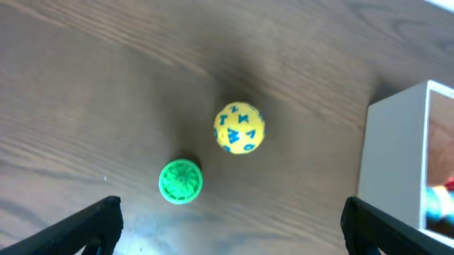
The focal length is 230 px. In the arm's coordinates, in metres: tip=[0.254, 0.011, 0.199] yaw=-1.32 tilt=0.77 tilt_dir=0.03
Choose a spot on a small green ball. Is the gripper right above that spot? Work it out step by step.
Small green ball: at (180, 181)
Where the gripper would land: (194, 200)
Gap right in the image ~ -0.017 m
Gap up in the image ~ 0.021 m
Image right, in the arm's axes = (cos(yaw), sin(yaw)) = (cos(-1.32), sin(-1.32)) = (0.248, -0.969)
Image up, in the arm's axes = (-sin(yaw), cos(yaw)) = (0.969, 0.248)
Move = gap right * image right + gap up * image up = -0.017 * (0.248, -0.969) + 0.021 * (0.969, 0.248) = (0.016, 0.022) m
New position = tip + move = (0.254, 0.011) + (0.016, 0.022) = (0.270, 0.033) m
Distance to move = sqrt(0.016**2 + 0.022**2) = 0.027 m
Lined up (within 0.02 m)? 0.027 >= 0.02, so no
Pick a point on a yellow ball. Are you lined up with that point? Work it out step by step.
Yellow ball: at (238, 127)
Where the gripper would land: (194, 200)
Gap right in the image ~ 0.043 m
Gap up in the image ~ 0.081 m
Image right, in the arm's axes = (cos(yaw), sin(yaw)) = (cos(-1.32), sin(-1.32)) = (0.248, -0.969)
Image up, in the arm's axes = (-sin(yaw), cos(yaw)) = (0.969, 0.248)
Move = gap right * image right + gap up * image up = 0.043 * (0.248, -0.969) + 0.081 * (0.969, 0.248) = (0.089, -0.022) m
New position = tip + move = (0.254, 0.011) + (0.089, -0.022) = (0.343, -0.011) m
Distance to move = sqrt(0.089**2 + (-0.022)**2) = 0.092 m
Lined up (within 0.02 m)? 0.092 >= 0.02, so no
